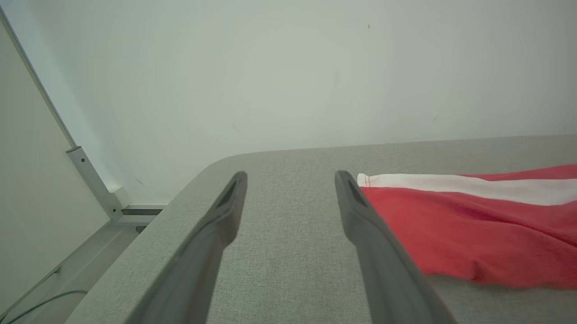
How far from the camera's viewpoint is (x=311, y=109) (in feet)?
2.113

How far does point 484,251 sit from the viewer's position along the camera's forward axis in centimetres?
19.5

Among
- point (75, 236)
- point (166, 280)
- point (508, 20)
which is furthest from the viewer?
point (75, 236)

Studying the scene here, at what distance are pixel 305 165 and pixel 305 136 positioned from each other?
268mm

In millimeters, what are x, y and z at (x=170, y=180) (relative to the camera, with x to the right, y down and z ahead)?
(-470, 35, 876)

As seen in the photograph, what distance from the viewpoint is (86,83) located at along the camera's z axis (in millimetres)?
723

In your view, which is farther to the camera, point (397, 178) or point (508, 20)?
point (508, 20)

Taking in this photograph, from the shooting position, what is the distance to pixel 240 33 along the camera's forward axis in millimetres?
579

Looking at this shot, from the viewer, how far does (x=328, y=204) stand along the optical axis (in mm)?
323

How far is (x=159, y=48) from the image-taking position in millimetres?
631

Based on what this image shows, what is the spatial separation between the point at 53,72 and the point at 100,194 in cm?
45.4

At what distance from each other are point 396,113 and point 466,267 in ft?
1.690

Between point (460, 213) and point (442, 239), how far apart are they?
0.178 ft

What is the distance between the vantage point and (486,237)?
0.680 feet

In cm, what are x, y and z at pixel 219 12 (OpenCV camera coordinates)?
(-17.8, -41.7, 56.3)

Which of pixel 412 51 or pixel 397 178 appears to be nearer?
pixel 397 178

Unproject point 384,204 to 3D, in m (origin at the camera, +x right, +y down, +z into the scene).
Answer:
(0.125, 0.042, 0.283)

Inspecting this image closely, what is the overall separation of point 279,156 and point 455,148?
1.166 ft

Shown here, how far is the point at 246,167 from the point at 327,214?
9.49 inches

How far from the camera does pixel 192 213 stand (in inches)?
14.49

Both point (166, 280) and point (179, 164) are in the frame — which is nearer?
point (166, 280)

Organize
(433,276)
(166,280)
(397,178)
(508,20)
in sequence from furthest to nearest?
1. (508,20)
2. (397,178)
3. (433,276)
4. (166,280)

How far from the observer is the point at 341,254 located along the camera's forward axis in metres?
0.250
